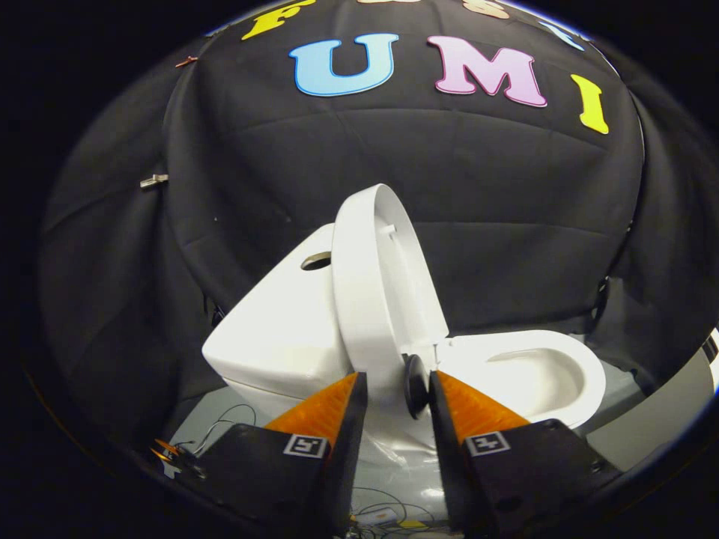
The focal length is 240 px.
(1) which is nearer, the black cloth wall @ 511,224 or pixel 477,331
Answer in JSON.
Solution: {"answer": "black cloth wall @ 511,224"}
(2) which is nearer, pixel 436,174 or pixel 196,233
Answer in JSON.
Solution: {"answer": "pixel 436,174"}
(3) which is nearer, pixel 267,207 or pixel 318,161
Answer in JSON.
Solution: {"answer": "pixel 318,161"}
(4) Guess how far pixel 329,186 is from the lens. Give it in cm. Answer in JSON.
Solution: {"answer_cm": 68.9}
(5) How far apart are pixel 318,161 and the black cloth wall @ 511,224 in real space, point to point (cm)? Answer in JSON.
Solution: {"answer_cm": 65.3}
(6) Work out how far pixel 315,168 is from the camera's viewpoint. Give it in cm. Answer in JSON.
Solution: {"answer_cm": 65.8}
